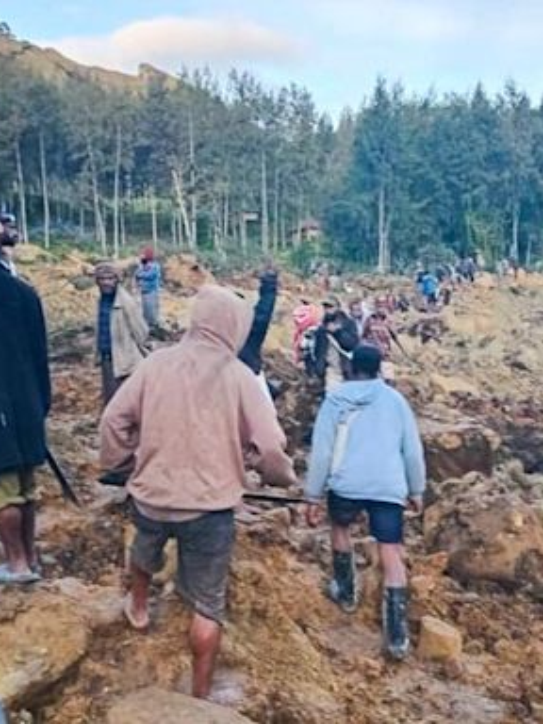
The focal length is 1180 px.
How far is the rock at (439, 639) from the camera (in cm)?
580.1
